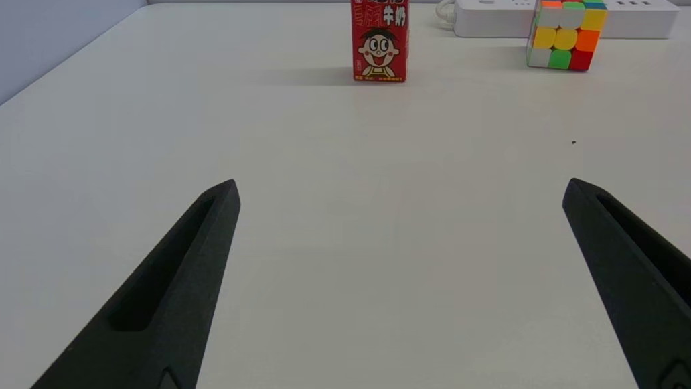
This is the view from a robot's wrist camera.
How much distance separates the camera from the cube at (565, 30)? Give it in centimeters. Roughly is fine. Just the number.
38

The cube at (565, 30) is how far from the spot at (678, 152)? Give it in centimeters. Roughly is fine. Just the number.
16

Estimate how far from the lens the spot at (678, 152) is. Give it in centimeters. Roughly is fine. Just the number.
29

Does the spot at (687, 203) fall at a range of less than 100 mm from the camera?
no

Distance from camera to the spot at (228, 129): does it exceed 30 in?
no

